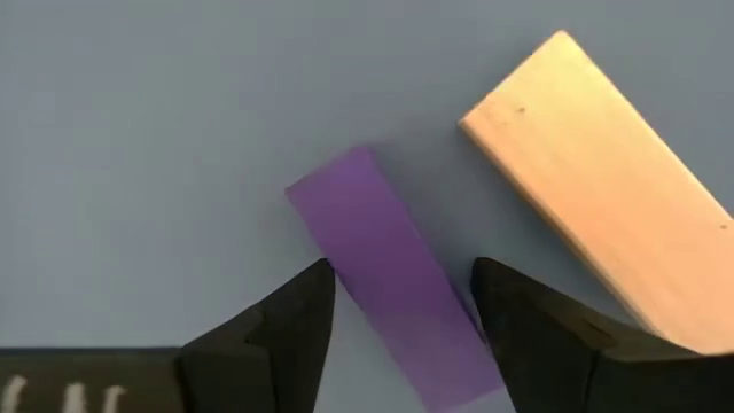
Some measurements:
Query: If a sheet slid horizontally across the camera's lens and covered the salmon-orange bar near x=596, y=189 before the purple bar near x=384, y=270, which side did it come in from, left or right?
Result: right
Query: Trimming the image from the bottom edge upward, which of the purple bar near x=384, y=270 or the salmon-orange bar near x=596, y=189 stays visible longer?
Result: the salmon-orange bar
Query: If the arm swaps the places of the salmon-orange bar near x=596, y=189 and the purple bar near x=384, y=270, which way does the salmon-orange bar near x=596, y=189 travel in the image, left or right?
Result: left
